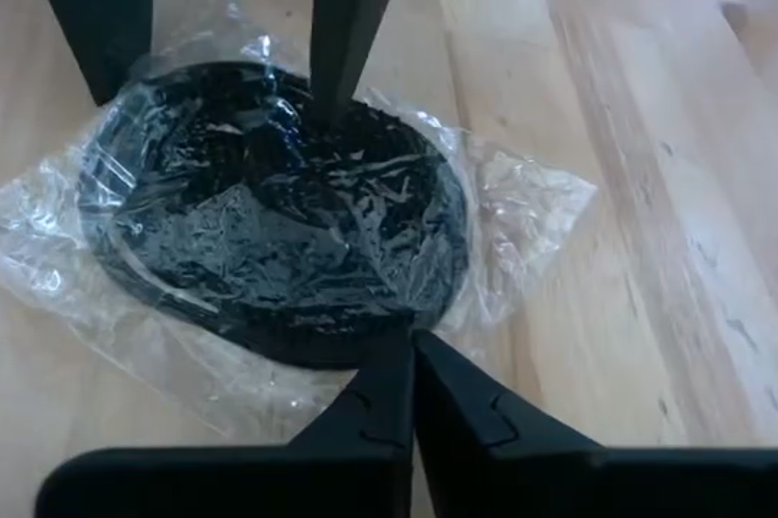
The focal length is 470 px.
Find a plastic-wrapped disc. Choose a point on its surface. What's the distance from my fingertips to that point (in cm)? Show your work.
Where the fingertips would meet: pixel (403, 347), depth ≈ 11.0 cm
Plastic-wrapped disc: pixel (274, 222), depth ≈ 10.8 cm
Forward = object depth - fingertip depth = 10.8 - 11.0 = -0.2 cm
Right of the fingertips ≈ -3.0 cm
Down from the fingertips ≈ -2.9 cm
Distance = sqrt(forward^2 + right^2 + down^2) = sqrt((-0.2)^2 + (-3.0)^2 + (-2.9)^2) = 4.2 cm
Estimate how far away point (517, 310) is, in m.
0.111
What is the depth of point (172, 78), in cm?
11.7
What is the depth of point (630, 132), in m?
0.145
